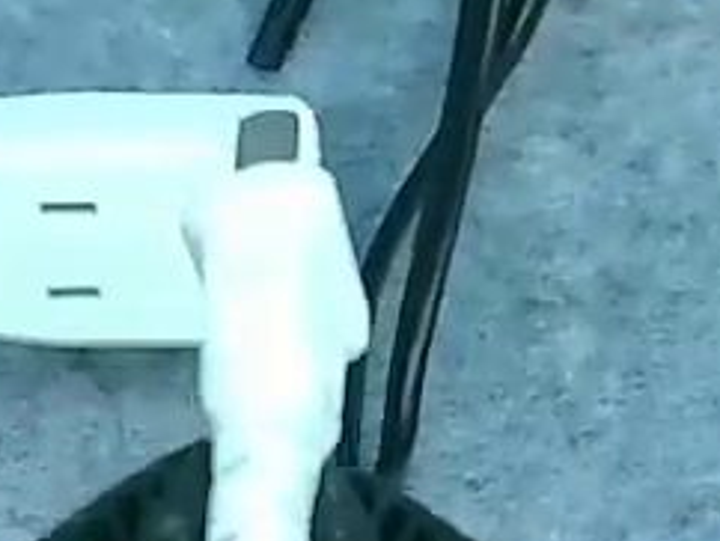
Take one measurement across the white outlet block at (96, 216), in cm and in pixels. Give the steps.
Actual size ≈ 3.2 cm
Endpoints: (96, 93), (96, 346)
Size in the image = 346 − 93 = 253 px
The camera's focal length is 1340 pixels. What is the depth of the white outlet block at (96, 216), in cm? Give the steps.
Depth = focal length × actual size ÷ size in the image = 1340 × 3.2 ÷ 253 = 16.9 cm
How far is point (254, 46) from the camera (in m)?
0.174
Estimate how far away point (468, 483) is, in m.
0.213
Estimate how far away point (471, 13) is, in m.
0.162
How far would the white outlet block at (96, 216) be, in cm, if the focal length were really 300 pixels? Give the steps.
Depth = focal length × actual size ÷ size in the image = 300 × 3.2 ÷ 253 = 3.8 cm
